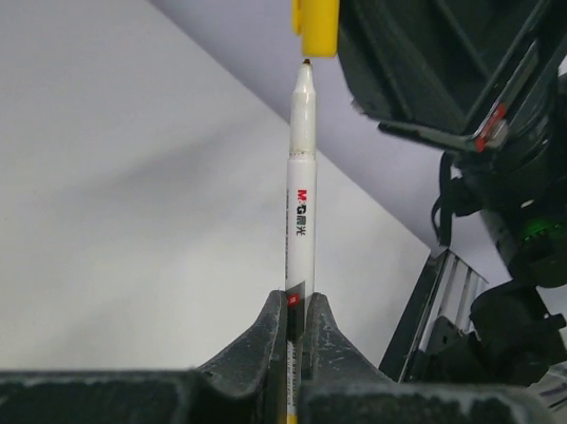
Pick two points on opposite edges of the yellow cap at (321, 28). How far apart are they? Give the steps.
Actual span ~ 1.3 cm
Opposite edges: (293, 28), (337, 28)
Span in the image = 337 - 293 = 44 px
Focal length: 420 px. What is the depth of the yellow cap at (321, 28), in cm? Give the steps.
Distance = focal length * actual span / span in the image = 420 * 1.3 / 44 = 12.4 cm
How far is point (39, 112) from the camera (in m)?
0.398
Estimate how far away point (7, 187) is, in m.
0.328
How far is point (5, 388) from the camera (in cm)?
3.5
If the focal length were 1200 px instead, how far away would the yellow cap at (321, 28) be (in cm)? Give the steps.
Distance = focal length * actual span / span in the image = 1200 * 1.3 / 44 = 35.5 cm
